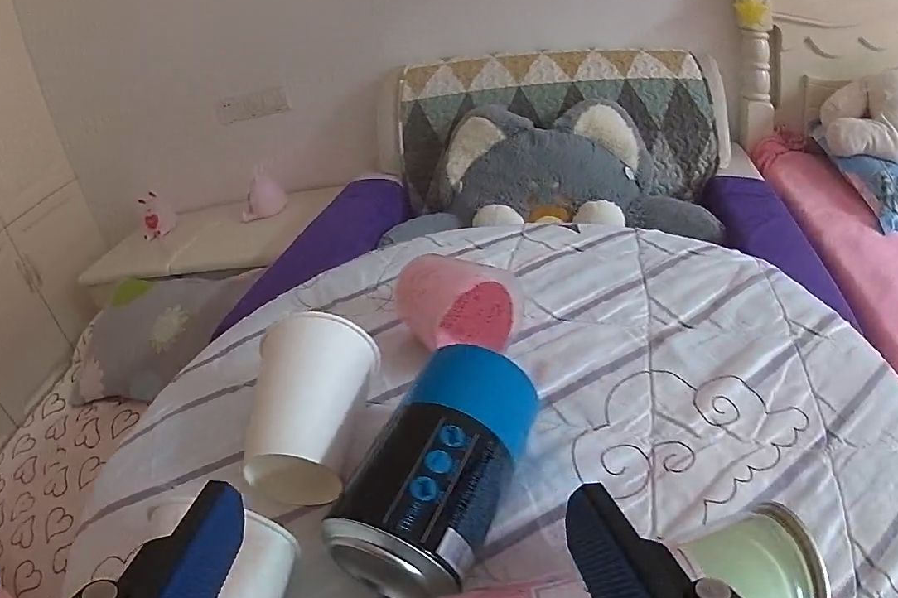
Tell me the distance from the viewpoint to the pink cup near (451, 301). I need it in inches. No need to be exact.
roughly 11 in
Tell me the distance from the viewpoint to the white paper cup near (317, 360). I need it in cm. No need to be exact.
roughly 26 cm
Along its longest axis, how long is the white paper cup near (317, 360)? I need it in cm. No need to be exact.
roughly 10 cm
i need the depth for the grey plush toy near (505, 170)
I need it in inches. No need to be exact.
roughly 33 in
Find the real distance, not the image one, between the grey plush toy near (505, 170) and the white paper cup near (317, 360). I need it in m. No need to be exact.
roughly 0.71 m
